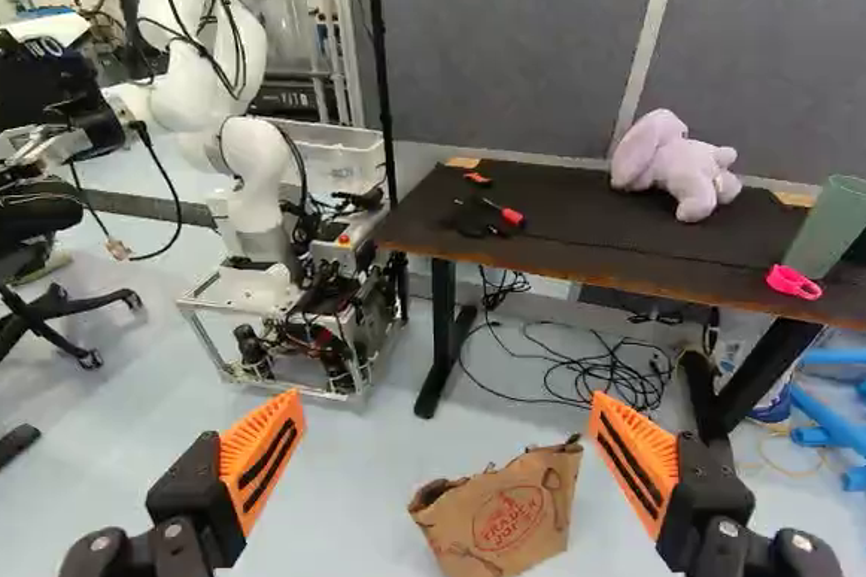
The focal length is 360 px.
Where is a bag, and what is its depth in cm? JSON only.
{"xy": [501, 521], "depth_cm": 76.8}
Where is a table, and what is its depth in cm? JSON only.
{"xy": [552, 254], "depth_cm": 72.0}
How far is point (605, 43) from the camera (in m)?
0.95
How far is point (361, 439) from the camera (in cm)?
112.0
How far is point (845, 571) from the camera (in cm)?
83.8
